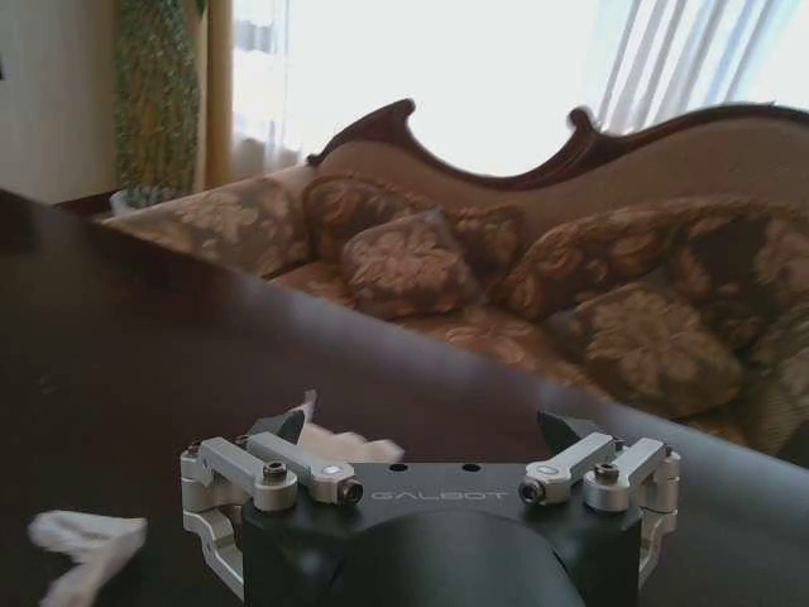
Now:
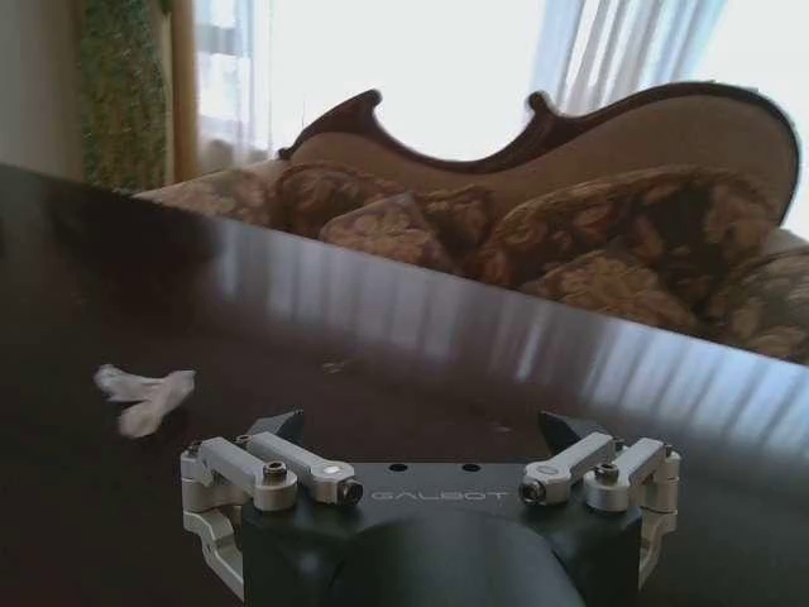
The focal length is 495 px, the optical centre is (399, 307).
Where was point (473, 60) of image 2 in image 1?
[514, 66]
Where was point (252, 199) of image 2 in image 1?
[276, 209]
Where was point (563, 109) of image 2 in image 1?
[605, 126]
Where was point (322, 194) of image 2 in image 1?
[349, 206]
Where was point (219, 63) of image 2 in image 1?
[254, 61]
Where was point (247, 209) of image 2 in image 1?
[270, 220]
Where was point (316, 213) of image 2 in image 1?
[342, 225]
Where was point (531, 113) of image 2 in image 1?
[573, 129]
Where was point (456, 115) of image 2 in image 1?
[493, 123]
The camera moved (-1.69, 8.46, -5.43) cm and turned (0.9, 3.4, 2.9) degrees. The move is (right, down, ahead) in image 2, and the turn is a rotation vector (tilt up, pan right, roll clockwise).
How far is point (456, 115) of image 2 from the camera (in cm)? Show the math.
Same point in image 1: (493, 123)
Lens distortion: small
Without the rotation = (493, 123) rotated by (-0.9, -3.4, -2.9) degrees = (453, 130)
Shift in y = 130 - 115 = 15 px
Pixels from centre = 130 - 307 = -177 px
Depth = (focal length * move down - pixels from centre * move ahead) / shift = (495 * 8.46 - (-177) * (-5.43)) / 15 = (4187.7 - 961.11) / 15 = 3226.59 / 15 = 215.1 cm
